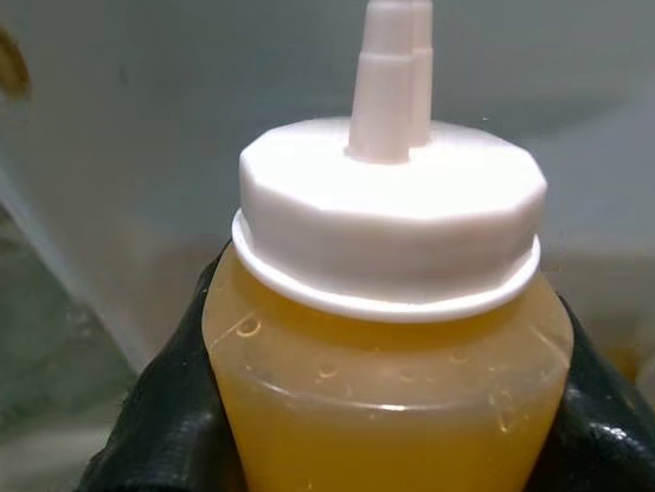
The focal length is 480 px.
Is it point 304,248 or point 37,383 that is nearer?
point 304,248

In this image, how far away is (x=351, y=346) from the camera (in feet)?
0.172

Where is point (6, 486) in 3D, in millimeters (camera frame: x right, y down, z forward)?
(-300, 225, 445)

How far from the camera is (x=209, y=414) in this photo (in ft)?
0.196

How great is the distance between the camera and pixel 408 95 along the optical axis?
0.059 metres

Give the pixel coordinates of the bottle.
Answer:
(392, 359)

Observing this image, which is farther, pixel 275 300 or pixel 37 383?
pixel 37 383

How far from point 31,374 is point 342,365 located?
1.647 feet

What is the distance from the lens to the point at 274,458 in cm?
6.1

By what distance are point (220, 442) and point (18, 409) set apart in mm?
523

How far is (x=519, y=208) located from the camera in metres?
0.054

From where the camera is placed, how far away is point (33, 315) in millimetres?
409

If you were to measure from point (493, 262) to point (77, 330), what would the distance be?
1.543ft

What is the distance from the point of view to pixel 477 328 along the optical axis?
6.3 centimetres

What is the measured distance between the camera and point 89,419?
0.484 metres

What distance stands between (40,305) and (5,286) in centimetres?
3.8

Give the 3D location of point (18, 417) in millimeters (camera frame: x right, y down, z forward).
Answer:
(-309, 172, 476)
